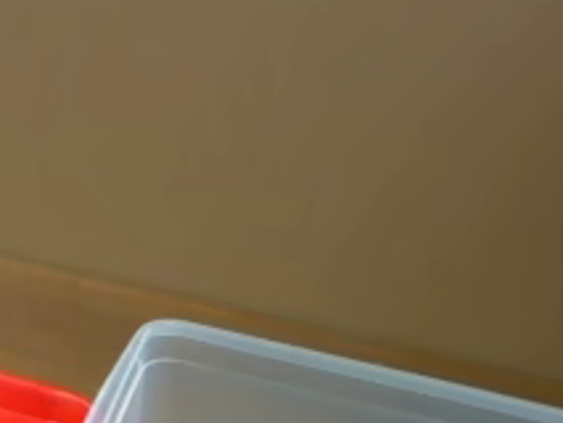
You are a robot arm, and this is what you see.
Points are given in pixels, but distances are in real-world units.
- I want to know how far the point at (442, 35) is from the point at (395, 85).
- 1.6 inches.
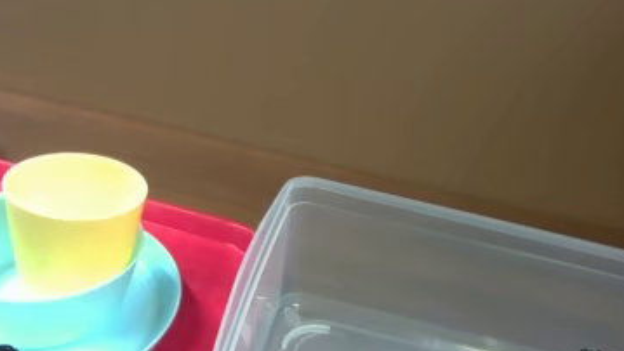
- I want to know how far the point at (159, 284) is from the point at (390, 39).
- 13.2 inches.
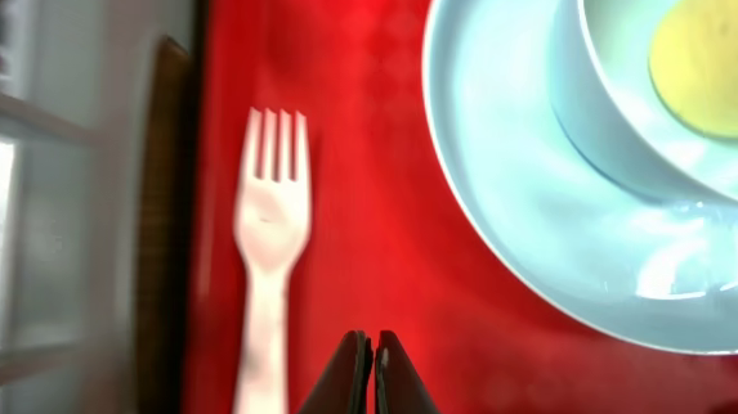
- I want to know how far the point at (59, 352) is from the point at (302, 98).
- 4.8 inches.
